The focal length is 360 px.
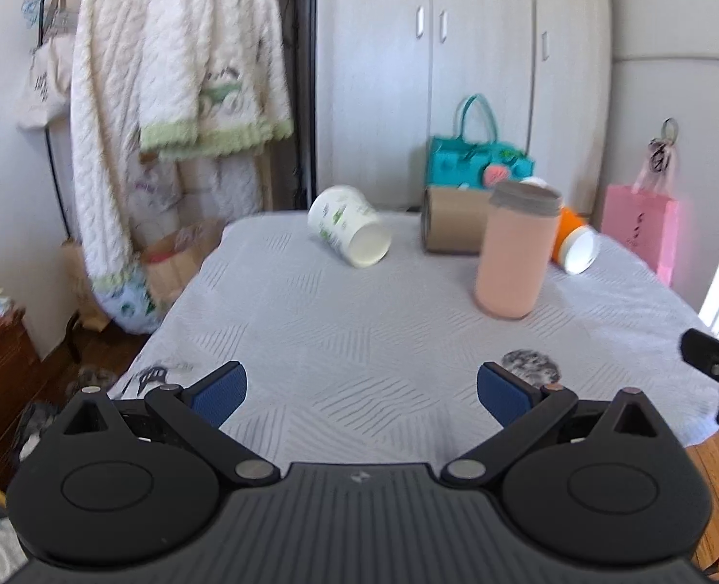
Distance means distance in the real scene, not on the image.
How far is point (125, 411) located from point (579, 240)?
0.433 metres

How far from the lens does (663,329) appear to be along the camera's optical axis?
0.287 m

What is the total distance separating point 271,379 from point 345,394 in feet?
0.173

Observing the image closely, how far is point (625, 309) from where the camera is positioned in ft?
1.051

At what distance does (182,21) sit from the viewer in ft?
1.536

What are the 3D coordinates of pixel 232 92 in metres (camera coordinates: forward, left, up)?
(0.656, 0.272, 0.427)

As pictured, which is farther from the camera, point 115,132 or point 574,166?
point 574,166

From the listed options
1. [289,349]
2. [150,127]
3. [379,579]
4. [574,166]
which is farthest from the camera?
[574,166]

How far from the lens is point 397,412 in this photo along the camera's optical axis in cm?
21.6

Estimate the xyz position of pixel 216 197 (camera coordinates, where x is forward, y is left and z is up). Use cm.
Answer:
(102.4, 43.9, 28.9)

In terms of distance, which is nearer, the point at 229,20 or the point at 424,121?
the point at 229,20

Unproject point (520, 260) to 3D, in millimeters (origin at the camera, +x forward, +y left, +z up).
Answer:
(268, -128, 24)

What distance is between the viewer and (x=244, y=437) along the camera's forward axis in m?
0.193

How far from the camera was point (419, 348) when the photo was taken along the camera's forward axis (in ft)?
0.888

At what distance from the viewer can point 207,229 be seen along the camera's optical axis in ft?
3.467

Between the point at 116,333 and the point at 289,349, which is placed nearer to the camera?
the point at 289,349

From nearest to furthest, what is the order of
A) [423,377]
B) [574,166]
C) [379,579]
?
[379,579], [423,377], [574,166]

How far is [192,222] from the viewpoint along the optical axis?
1.281m

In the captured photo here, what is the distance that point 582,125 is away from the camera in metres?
0.997

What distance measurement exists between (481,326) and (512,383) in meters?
0.193

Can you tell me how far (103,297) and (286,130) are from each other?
777 millimetres

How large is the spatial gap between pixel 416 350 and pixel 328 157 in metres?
0.908

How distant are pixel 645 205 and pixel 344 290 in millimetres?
998
